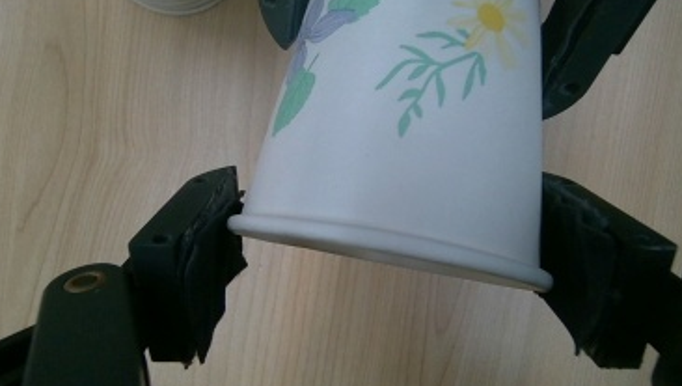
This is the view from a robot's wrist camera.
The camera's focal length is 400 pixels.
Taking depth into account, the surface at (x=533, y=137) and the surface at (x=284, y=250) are 16 centimetres apart.
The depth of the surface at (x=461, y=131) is 6 centimetres.
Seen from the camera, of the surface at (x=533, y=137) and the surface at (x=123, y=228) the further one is the surface at (x=123, y=228).
